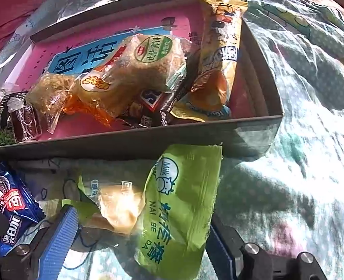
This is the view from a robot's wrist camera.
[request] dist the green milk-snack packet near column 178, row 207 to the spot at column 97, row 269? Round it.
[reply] The direct distance between the green milk-snack packet near column 178, row 207 and the spot at column 97, row 269 works out to 3 in.
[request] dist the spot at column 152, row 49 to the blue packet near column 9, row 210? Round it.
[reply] The direct distance between the spot at column 152, row 49 and the blue packet near column 9, row 210 works out to 6 in.
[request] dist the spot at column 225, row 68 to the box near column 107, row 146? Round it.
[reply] The direct distance between the spot at column 225, row 68 and the box near column 107, row 146 works out to 3 in.
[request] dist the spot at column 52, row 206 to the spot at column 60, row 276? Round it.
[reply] The direct distance between the spot at column 52, row 206 and the spot at column 60, row 276 works out to 2 in.
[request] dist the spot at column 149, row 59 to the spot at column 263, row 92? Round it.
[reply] The direct distance between the spot at column 149, row 59 and the spot at column 263, row 92 works out to 3 in.
